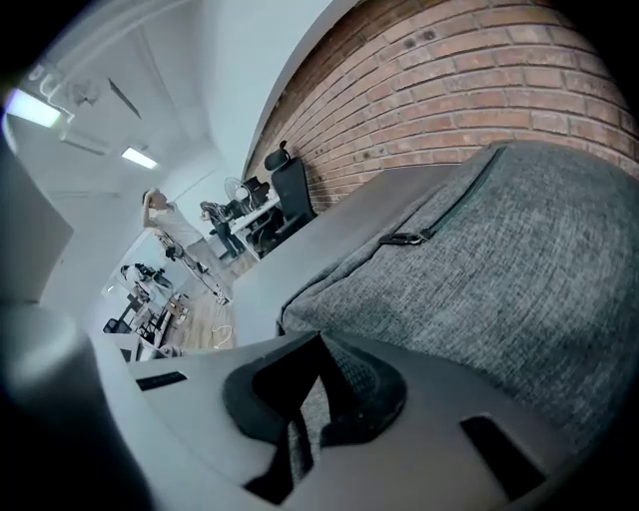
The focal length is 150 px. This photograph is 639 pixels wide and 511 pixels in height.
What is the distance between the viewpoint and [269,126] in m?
1.06

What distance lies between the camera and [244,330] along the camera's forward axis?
25.8cm

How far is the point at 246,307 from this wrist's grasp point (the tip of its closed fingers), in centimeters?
26.9

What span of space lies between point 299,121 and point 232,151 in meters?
1.81

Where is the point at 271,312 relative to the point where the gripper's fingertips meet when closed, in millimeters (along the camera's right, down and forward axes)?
(-85, 51, 159)

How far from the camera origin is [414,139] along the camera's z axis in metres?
0.43

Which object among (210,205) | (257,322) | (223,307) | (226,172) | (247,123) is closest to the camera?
(257,322)

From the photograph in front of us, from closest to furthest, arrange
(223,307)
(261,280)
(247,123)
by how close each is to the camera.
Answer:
(261,280), (247,123), (223,307)

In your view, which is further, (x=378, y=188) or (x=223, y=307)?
(x=223, y=307)

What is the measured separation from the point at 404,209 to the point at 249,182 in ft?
6.85

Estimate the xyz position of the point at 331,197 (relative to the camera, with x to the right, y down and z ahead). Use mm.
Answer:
(92, -475, 1149)

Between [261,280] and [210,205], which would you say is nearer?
[261,280]

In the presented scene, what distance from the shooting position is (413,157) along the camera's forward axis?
48.3 cm

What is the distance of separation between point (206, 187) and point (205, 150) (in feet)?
3.16

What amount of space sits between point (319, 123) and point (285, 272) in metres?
0.88

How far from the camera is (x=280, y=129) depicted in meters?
0.99

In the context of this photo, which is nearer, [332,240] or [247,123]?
[332,240]

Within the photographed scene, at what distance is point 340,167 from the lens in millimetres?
844

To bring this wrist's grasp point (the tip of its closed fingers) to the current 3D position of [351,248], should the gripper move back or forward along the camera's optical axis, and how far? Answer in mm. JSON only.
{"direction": "forward", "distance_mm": 196}

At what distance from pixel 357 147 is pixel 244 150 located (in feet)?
5.20

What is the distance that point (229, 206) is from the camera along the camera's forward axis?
2903mm

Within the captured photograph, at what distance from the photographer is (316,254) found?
349 millimetres

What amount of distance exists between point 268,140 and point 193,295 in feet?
11.77

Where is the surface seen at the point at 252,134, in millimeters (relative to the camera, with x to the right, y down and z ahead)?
(-625, -1127, 1093)

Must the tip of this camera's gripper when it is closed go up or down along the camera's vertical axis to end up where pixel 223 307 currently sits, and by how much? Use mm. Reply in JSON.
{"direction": "down", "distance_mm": 674}

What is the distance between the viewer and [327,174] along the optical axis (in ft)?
3.25

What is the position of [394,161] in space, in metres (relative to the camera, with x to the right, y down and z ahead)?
(0.327, -0.422, 0.562)
